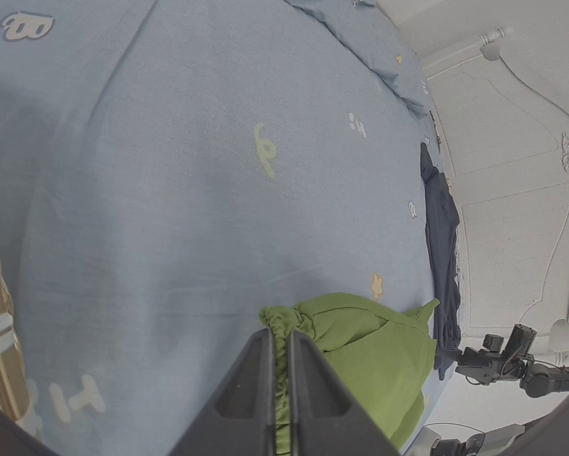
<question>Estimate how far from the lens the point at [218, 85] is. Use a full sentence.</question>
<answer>The point at [218, 85] is at a depth of 16.3 cm.</answer>
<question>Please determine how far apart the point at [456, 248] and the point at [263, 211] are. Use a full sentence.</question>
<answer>The straight-line distance between the point at [456, 248] and the point at [263, 211] is 91.1 cm.</answer>
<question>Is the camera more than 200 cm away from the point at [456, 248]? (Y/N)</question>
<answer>N.</answer>
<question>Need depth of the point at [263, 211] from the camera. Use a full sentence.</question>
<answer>In this image, the depth of the point at [263, 211] is roughly 17.8 cm.</answer>
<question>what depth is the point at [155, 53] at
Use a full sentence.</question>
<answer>The distance from the camera to the point at [155, 53] comes out to 12.8 cm.</answer>
